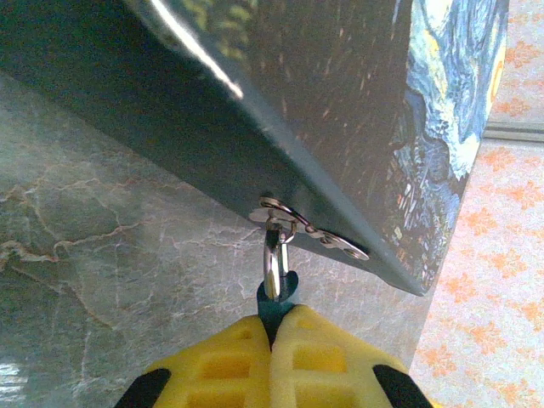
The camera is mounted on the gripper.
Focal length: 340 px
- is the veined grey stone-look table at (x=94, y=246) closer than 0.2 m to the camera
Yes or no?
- Yes
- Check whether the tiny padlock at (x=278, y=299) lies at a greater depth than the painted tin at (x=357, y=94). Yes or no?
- Yes
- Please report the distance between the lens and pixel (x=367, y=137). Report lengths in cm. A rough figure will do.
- 7 cm
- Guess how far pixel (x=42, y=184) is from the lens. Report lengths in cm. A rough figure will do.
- 9 cm
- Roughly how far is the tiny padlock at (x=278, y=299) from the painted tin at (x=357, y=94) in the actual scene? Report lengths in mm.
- 54 mm
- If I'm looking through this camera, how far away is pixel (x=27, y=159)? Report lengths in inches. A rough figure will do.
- 3 in
